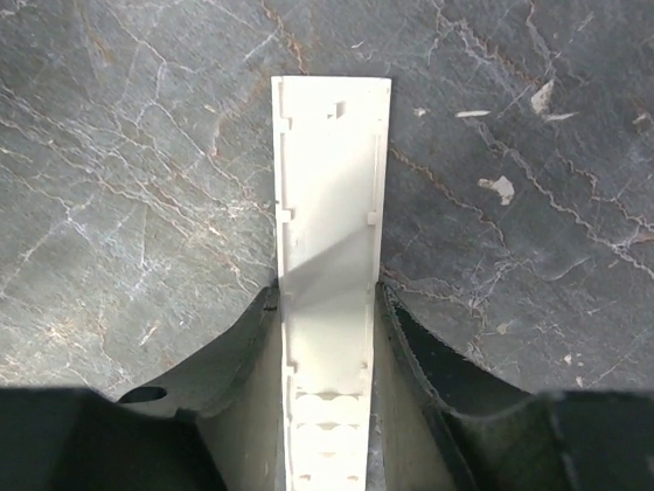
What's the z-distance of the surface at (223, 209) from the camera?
14.2 cm
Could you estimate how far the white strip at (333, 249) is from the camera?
14.5 cm
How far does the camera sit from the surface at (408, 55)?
12.2 cm
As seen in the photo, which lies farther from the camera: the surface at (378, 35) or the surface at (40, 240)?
The surface at (40, 240)
